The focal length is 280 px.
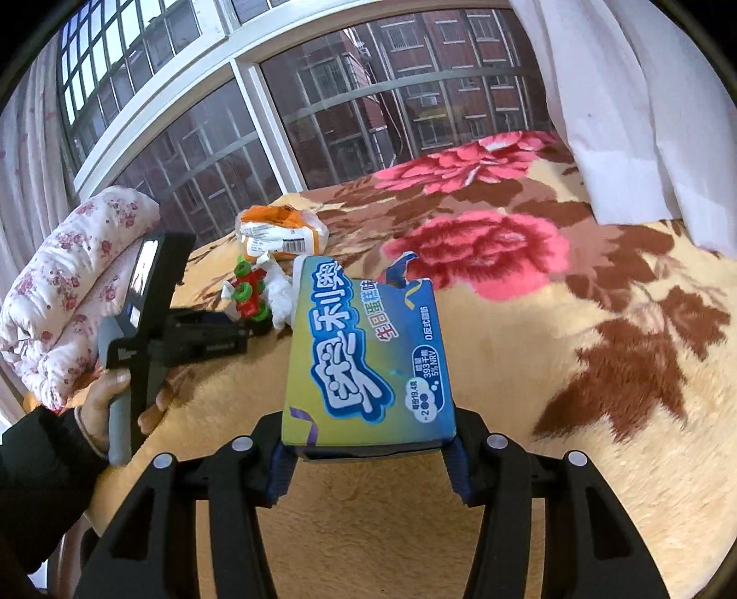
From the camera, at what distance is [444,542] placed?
0.09 metres

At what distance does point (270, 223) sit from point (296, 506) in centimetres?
30.9

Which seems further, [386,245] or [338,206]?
[338,206]

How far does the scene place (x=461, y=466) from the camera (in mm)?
72

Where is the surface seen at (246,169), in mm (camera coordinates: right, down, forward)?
(-359, -435, 677)

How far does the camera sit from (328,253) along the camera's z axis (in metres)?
0.36

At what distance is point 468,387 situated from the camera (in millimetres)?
153

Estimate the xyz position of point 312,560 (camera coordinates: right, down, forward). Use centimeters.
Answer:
(-2.5, 10.5, 8.8)

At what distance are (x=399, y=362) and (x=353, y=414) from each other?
0.073ft

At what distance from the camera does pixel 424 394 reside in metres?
0.09

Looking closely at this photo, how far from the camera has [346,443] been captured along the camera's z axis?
0.08 meters

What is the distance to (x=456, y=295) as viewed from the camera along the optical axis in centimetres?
23.2

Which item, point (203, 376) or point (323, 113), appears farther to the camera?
point (323, 113)

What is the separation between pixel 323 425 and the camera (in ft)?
0.26

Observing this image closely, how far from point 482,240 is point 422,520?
26.4 cm

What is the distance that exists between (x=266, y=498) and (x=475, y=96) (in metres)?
0.79

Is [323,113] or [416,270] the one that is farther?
[323,113]
